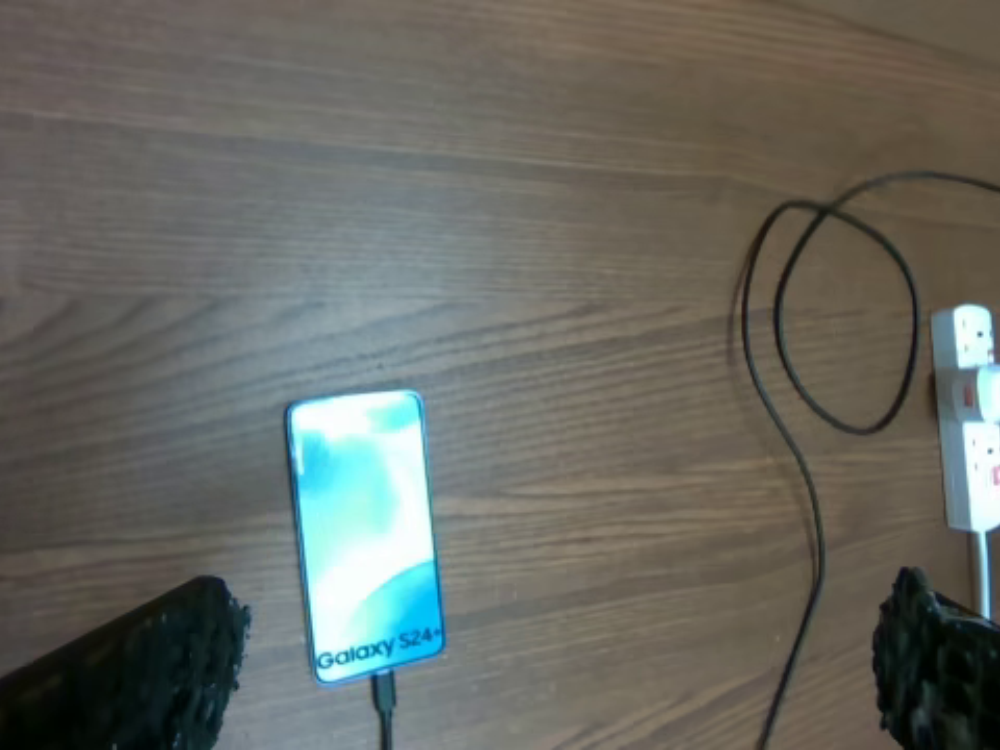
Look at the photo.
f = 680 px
In this wrist-cam shot, is the phone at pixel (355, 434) on the left or the right side of the fingers? Reply in plain English. Should be left.
How much distance separates the camera from the phone? Measure in cm. Reply in plain English. Looks like 38.4 cm.
